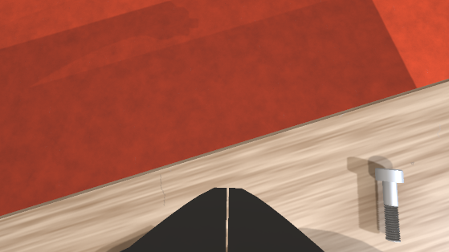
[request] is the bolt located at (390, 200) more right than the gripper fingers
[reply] Yes
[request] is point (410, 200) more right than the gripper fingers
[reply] Yes
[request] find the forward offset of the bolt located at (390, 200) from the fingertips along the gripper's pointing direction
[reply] 6.2 centimeters
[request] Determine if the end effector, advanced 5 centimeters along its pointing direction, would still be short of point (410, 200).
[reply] Yes
